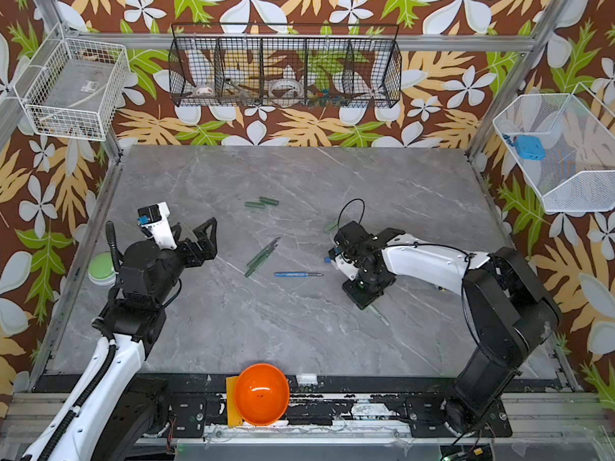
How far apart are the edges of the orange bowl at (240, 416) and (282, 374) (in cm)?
11.2
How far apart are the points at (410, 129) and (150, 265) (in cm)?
93.0
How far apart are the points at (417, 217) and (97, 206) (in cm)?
95.8
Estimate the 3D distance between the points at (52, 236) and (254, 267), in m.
0.503
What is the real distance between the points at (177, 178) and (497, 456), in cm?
101.5
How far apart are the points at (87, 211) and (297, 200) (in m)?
0.623
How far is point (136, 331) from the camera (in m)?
0.568
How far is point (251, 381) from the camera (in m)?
0.768
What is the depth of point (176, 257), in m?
0.695
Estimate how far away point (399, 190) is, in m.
1.136
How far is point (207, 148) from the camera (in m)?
1.250
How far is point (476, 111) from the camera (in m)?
1.144
